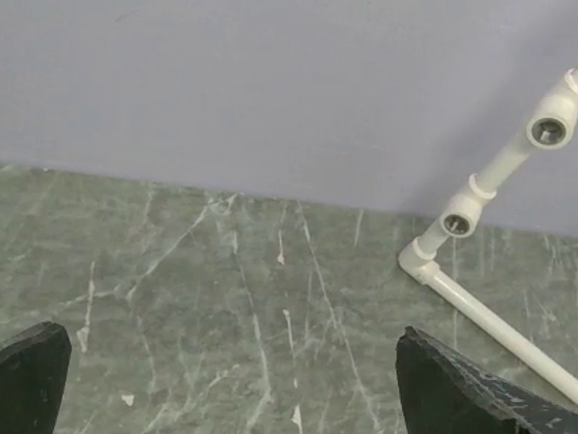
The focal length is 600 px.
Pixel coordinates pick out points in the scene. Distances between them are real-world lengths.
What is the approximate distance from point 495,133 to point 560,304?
28.7 cm

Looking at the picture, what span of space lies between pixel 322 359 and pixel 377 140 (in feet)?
0.876

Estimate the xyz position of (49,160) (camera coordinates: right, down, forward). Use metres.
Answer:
(-0.279, -0.066, 0.688)

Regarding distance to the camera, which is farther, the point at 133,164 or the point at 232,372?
the point at 133,164

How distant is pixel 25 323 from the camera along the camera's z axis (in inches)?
22.74

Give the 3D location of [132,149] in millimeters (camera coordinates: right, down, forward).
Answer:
(-182, -77, 691)

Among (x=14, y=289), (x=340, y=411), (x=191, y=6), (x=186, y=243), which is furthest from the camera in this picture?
(x=186, y=243)

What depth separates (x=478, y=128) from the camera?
735 millimetres

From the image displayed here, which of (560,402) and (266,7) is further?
(560,402)

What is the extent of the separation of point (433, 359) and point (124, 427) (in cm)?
50.6

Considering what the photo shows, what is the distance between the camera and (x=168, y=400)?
586mm

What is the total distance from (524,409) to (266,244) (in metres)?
0.648

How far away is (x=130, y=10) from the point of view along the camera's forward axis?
0.551m

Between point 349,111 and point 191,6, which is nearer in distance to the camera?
point 191,6

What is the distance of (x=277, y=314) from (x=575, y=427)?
610 millimetres

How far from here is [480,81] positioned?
2.199 ft

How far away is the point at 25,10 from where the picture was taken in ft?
1.765

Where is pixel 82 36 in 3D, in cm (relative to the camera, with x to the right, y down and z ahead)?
(-19.5, -16.8, 56.6)

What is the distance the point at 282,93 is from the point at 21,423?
1.863ft

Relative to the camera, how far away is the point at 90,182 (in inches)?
27.52

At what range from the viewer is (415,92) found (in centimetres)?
67.4

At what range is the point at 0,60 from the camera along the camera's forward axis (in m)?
0.575

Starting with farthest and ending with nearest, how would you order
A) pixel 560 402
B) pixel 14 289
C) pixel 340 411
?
pixel 560 402, pixel 340 411, pixel 14 289
